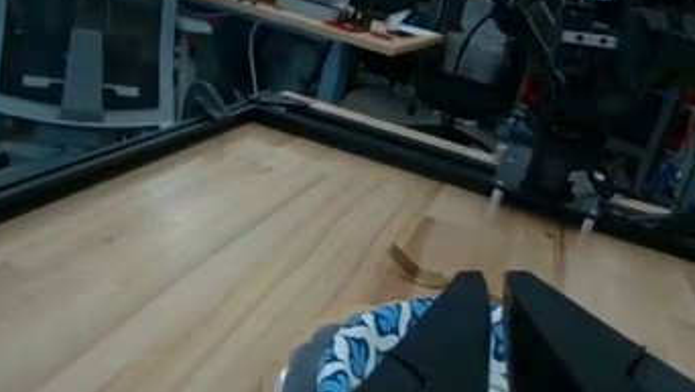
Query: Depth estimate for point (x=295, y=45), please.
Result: 100.9 inches
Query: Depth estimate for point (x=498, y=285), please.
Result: 21.6 inches
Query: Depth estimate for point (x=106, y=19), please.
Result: 84.0 inches
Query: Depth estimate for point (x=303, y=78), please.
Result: 102.2 inches
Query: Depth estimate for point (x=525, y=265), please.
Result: 23.7 inches
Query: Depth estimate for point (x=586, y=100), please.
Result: 26.5 inches
